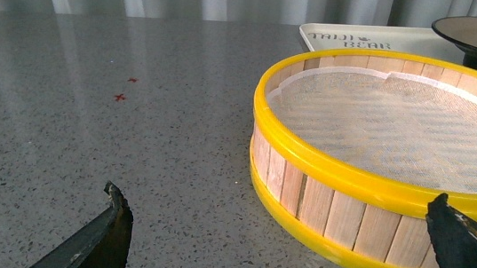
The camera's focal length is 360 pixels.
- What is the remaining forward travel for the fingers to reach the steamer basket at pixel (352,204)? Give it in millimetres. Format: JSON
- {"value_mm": 68}
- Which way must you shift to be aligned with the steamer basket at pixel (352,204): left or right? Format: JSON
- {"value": "right"}
